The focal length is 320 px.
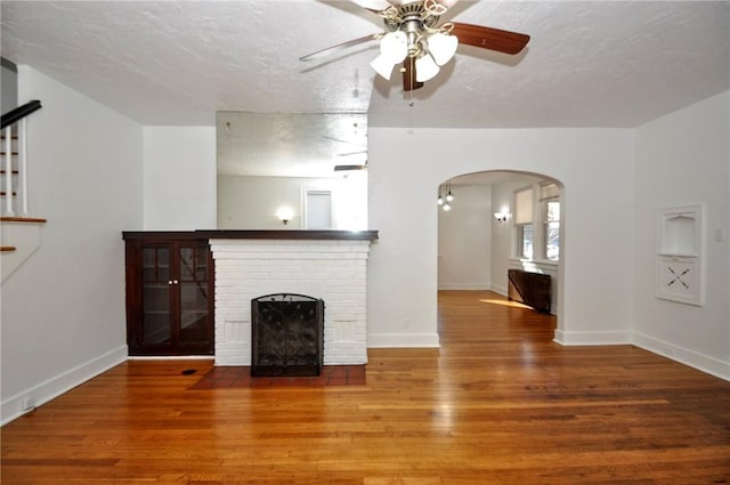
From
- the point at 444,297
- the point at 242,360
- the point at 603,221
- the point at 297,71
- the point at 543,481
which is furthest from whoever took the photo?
the point at 444,297

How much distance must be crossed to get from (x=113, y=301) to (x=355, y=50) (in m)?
3.49

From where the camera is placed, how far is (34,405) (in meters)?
2.52

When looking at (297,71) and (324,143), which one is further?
(324,143)

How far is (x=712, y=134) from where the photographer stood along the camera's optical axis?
10.3ft

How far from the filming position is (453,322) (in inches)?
199

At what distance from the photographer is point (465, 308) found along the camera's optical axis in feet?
19.9

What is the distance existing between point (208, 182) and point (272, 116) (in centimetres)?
118

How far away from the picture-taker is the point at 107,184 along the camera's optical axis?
3305mm

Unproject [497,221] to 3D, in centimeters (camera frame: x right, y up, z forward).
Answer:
(337, 52, 802)

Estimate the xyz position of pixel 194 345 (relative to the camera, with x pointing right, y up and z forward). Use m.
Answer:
(-1.93, -1.16, 3.58)

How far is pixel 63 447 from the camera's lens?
208 centimetres

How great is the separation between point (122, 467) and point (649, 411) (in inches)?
147

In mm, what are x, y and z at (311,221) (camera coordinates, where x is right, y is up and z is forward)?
(-583, 226, 3480)

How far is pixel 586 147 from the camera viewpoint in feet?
13.1

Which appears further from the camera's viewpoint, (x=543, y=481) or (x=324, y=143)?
(x=324, y=143)

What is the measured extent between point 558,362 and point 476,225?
5403 mm

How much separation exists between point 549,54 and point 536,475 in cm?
283

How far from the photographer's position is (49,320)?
2.68 meters

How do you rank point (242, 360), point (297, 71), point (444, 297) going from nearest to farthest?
1. point (297, 71)
2. point (242, 360)
3. point (444, 297)

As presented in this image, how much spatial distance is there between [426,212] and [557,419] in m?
2.41

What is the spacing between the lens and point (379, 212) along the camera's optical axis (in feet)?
12.9
